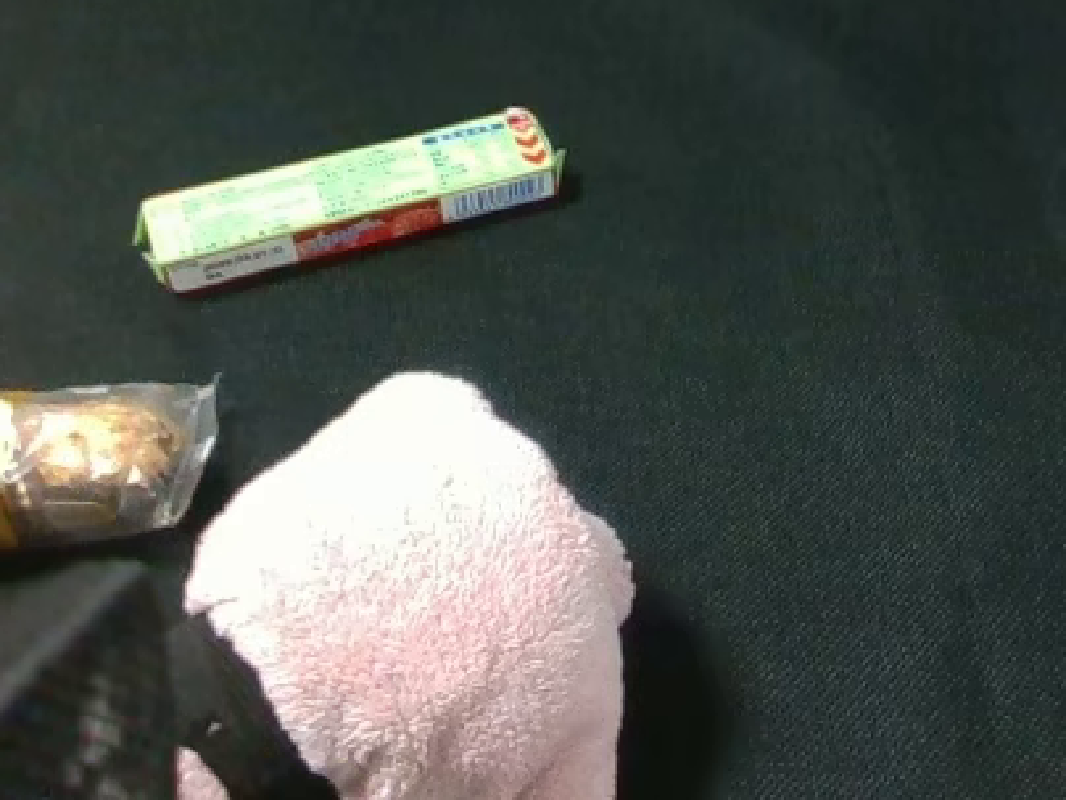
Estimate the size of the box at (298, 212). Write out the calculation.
True span ≈ 13.3 cm
Edge pixels: (143, 251), (556, 150)
Span in pixels = sqrt((556 - 143)^2 + (251 - 150)^2) = 425 px
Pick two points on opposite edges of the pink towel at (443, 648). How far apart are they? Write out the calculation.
True span ≈ 8.7 cm
Edge pixels: (300, 750), (611, 531)
Span in pixels = sqrt((611 - 300)^2 + (750 - 531)^2) = 380 px
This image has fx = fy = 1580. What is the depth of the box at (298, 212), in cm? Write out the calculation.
Depth = focal length * true span / span in pixels = 1580 * 13.3 / 425 = 49.4 cm
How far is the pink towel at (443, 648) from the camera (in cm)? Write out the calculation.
Depth = focal length * true span / span in pixels = 1580 * 8.7 / 380 = 36.2 cm
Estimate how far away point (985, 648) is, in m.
0.423
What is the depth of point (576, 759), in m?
0.370
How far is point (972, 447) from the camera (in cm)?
46.8
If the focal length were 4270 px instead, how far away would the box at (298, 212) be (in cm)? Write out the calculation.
Depth = focal length * true span / span in pixels = 4270 * 13.3 / 425 = 133.6 cm
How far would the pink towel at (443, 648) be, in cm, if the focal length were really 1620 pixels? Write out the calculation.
Depth = focal length * true span / span in pixels = 1620 * 8.7 / 380 = 37.1 cm
